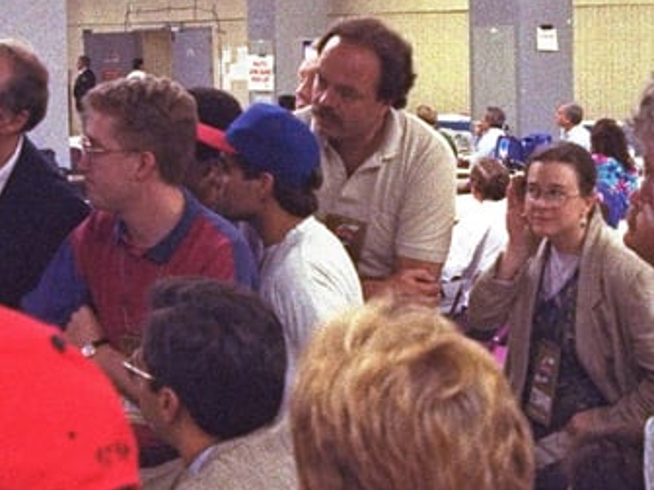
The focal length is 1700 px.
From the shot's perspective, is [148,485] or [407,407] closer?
[407,407]

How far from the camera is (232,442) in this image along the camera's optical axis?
92.1 inches

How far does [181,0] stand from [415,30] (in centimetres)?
365

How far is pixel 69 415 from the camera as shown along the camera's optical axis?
128 centimetres

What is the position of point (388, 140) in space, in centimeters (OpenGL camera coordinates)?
(16, 27, -445)

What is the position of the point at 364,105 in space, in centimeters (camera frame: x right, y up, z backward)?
(10, 36, -442)

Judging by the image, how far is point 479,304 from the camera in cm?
488

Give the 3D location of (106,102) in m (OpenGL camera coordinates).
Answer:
(-0.48, 0.31, -3.69)

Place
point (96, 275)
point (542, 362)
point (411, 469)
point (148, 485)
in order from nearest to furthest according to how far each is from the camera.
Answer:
point (411, 469), point (148, 485), point (96, 275), point (542, 362)

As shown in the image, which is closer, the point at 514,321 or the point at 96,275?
the point at 96,275

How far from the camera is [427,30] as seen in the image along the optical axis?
22162 mm

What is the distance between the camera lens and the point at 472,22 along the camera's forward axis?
1551 centimetres

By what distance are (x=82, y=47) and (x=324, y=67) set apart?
67.3 ft

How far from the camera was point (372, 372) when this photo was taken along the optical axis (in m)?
1.58

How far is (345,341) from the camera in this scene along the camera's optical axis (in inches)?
65.0

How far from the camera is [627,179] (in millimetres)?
9376

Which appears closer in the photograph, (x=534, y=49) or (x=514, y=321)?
(x=514, y=321)

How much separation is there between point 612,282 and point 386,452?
2.94m

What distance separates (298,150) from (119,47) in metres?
18.7

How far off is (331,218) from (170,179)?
90cm

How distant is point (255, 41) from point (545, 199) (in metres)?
17.1

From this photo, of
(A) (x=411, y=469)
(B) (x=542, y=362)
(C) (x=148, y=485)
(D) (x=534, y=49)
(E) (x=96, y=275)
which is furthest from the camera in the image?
(D) (x=534, y=49)

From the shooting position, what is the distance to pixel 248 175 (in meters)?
3.74
